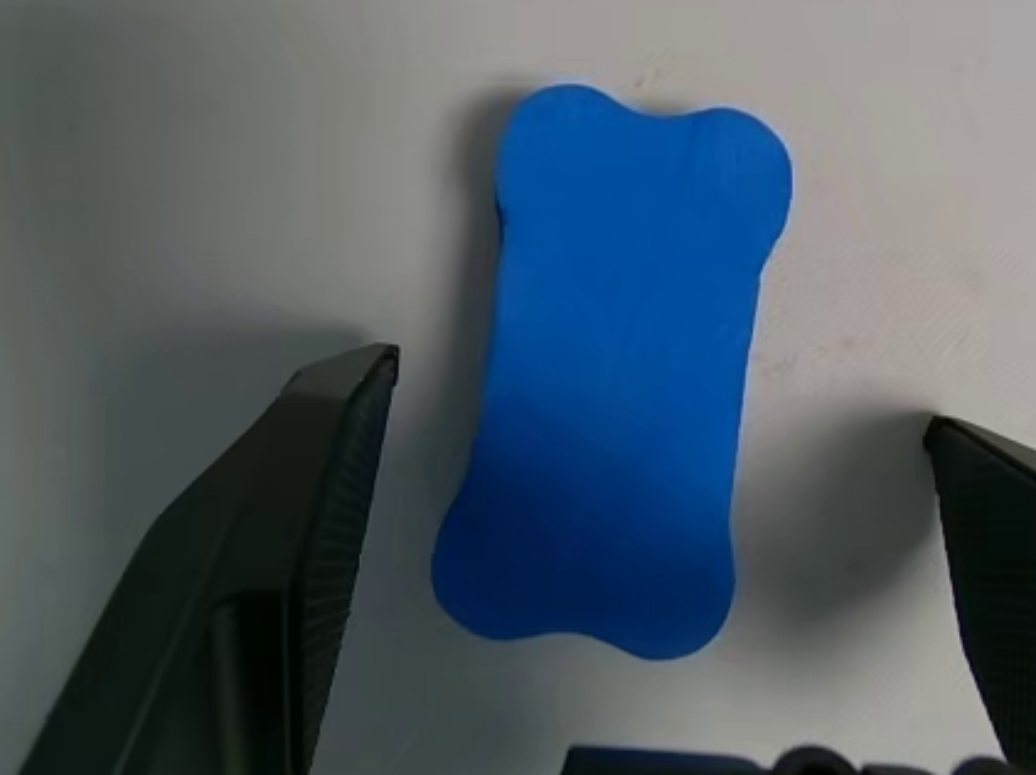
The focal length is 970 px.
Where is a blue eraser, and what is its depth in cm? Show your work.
Location: (584, 527)
Endpoints: (575, 630), (653, 117)
Size in pixels = sqrt((653 - 575)^2 + (630 - 117)^2) = 519 px
Physical size: about 7.7 cm
Depth = focal length * physical size / size in pixels = 970 * 7.7 / 519 = 14.4 cm
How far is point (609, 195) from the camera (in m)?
0.143
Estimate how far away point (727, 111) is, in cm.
14.4
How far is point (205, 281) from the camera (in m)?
0.153
